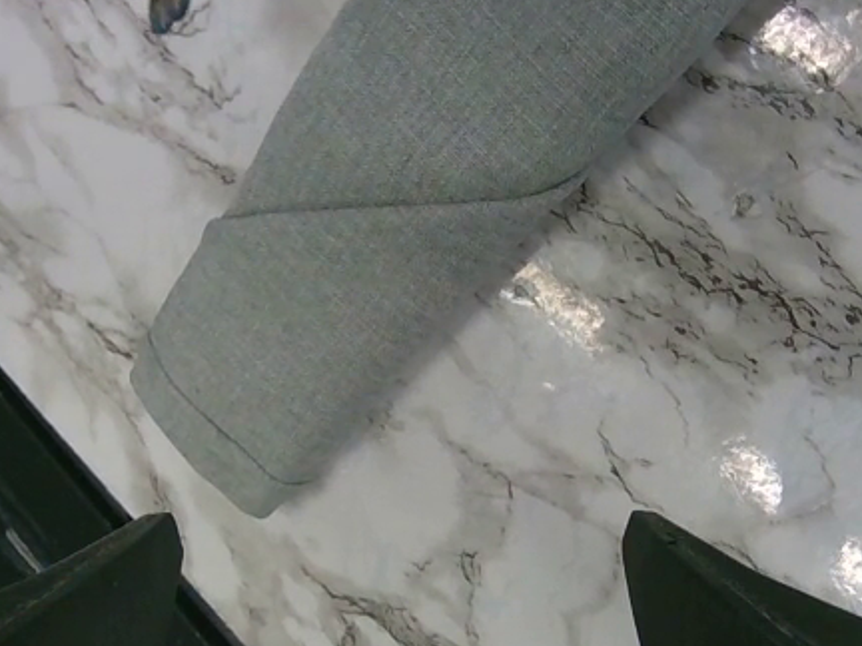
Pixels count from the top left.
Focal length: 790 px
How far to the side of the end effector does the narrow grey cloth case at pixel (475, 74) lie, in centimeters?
1.9 cm right
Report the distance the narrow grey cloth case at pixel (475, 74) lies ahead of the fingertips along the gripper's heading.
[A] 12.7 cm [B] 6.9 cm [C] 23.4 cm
A
